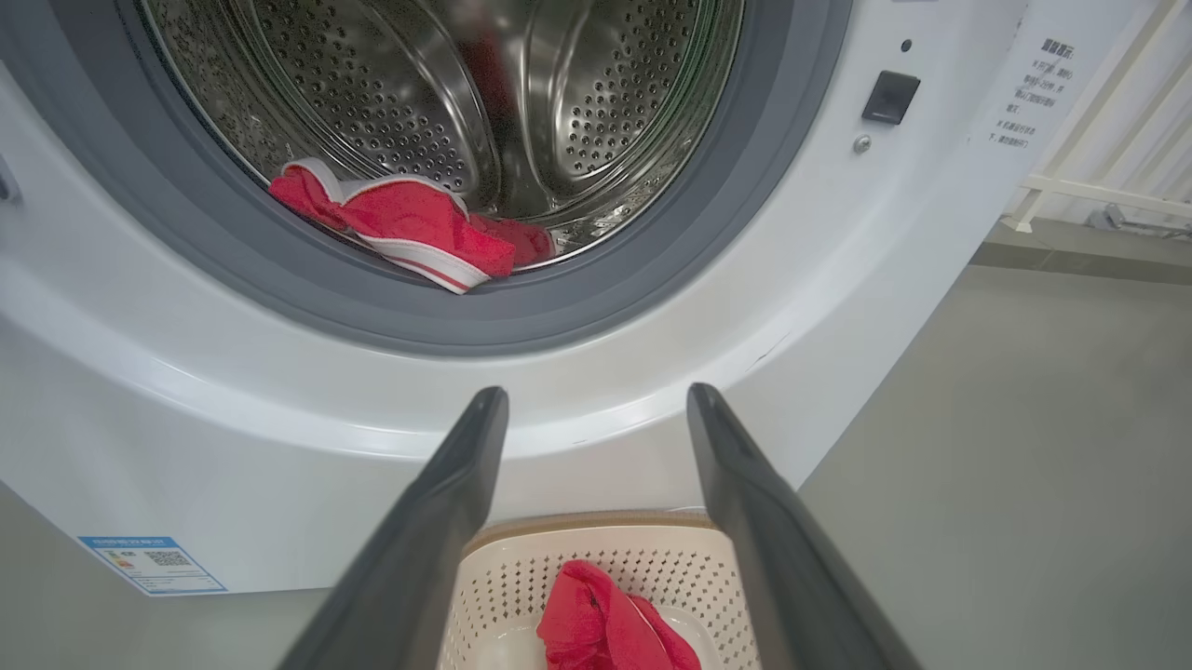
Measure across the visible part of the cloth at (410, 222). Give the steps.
Physical size: about 16.2 cm
Endpoints: (283, 168), (513, 266)
Size in pixels = sqrt((513 - 283)^2 + (266 - 168)^2) = 250 px
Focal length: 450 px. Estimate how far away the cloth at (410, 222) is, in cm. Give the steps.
Depth = focal length * physical size / size in pixels = 450 * 16.2 / 250 = 29.2 cm
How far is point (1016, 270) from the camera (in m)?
1.341
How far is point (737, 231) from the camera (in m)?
0.254
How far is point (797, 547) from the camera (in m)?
0.065
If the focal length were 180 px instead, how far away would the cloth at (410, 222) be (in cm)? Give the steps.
Depth = focal length * physical size / size in pixels = 180 * 16.2 / 250 = 11.7 cm
